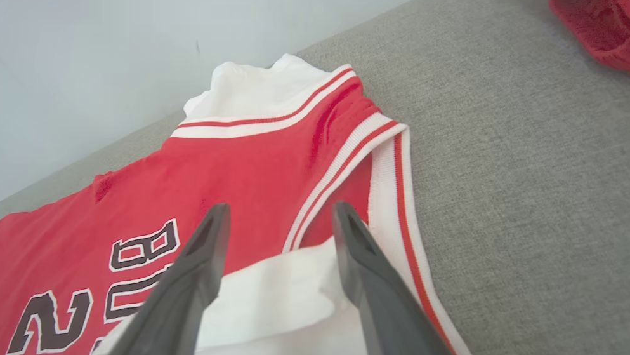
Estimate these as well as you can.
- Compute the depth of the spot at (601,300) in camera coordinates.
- 107 mm
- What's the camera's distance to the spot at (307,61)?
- 299 mm
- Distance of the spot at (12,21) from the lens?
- 402 mm
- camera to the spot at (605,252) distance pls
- 116 mm
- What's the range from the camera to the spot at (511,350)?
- 106 mm
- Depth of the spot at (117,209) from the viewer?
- 237 mm
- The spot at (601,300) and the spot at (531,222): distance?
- 35 mm
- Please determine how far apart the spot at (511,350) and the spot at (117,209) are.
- 263 mm
